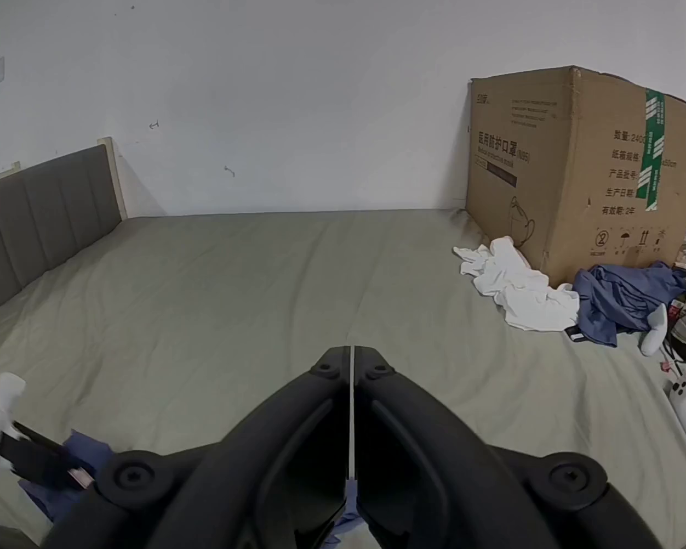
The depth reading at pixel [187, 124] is 103.6 cm.
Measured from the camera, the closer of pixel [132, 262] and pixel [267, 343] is pixel [267, 343].
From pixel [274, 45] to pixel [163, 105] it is 52.1 cm.
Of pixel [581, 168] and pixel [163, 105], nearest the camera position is pixel [581, 168].
